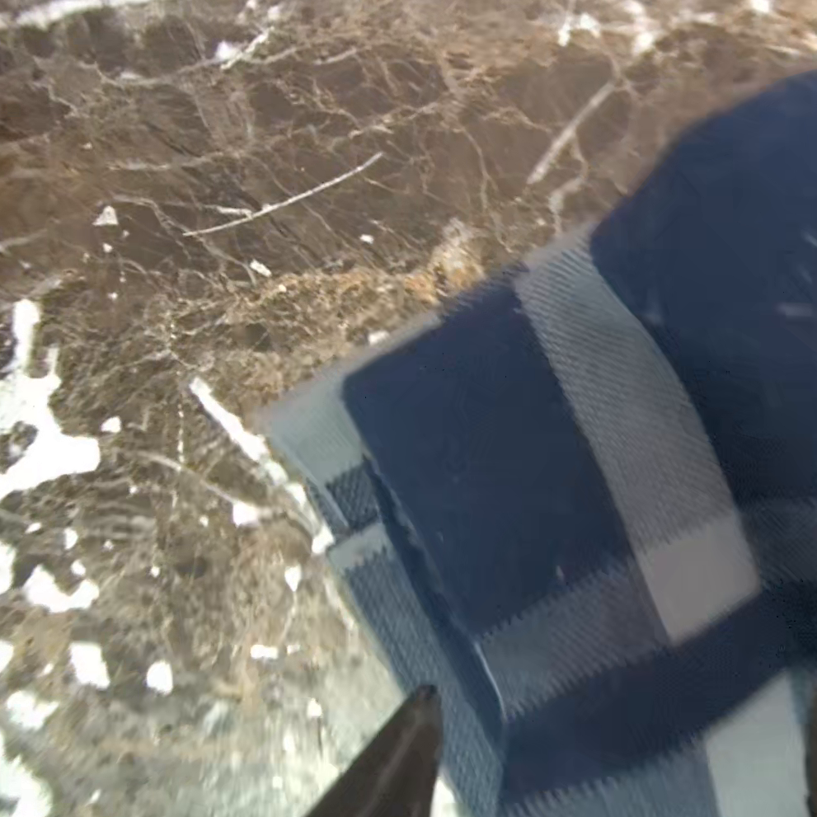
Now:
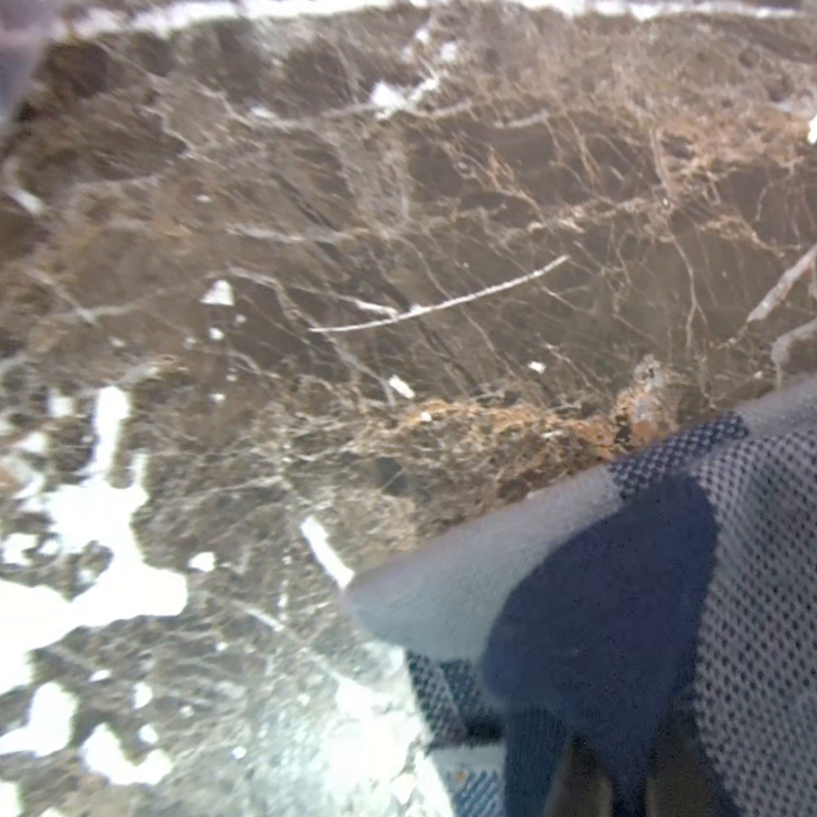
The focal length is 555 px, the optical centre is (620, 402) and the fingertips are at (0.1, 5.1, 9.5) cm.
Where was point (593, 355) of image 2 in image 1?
[411, 224]
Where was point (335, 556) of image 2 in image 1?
[219, 406]
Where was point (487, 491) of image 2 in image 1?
[337, 338]
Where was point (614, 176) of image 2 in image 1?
[412, 88]
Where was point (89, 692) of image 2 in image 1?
[25, 542]
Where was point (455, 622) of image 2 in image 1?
[334, 436]
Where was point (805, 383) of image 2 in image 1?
[577, 227]
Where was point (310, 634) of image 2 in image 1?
[205, 469]
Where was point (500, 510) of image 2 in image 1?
[349, 352]
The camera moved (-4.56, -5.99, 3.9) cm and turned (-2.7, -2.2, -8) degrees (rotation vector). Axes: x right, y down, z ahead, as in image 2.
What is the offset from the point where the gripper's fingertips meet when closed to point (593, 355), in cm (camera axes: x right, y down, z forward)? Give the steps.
Match in image 1: (411, 224)
Lens distortion: small
With the camera's turn undone = (411, 224) rotated by (2.7, 2.2, 8) degrees = (460, 171)
Disparity in y = 171 − 355 = -184 px
Pixels from centre = 171 − 402 = -231 px
Depth = (focal length × move down − pixels from centre × move ahead) / disparity = (555 × (-5.99) − (-231) × 3.9) / (-184) = (-3324.45 − (-900.9)) / (-184) = -2423.55 / (-184) = 13.2 cm
Right of the camera = (x − centre x) × depth / focal length = (593 − 620) × 13.2 / 555 = -0.6 cm
Down from the camera = (y − centre y) × depth / focal length = (355 − 402) × 13.2 / 555 = -1.1 cm
From the fingertips = (right, down, depth) − fingertips = (-0.6, -1.1, 13.2) − (0.1, 5.1, 9.5) = (-0.7, -6.2, 3.7) cm
If I closed now, would that point be between the fingertips? no
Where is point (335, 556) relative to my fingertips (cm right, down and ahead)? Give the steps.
Match in image 1: (219, 406)
Lens distortion: small
With the camera's turn undone = (219, 406) rotated by (2.7, 2.2, 8) degrees = (254, 327)
Disparity in y = 327 − 556 = -229 px
Pixels from centre = 327 − 402 = -75 px
Depth = (focal length × move down − pixels from centre × move ahead) / disparity = (555 × (-5.99) − (-75) × 3.9) / (-229) = (-3324.45 − (-292.5)) / (-229) = -3031.95 / (-229) = 13.2 cm
Right of the camera ≈ -6.8 cm
Down from the camera ≈ 3.4 cm
From the fingertips = (right, down, depth) − fingertips = (-6.8, 3.4, 13.2) − (0.1, 5.1, 9.5) = (-6.9, -1.7, 3.7) cm
If I closed now, would that point be between the fingertips? no
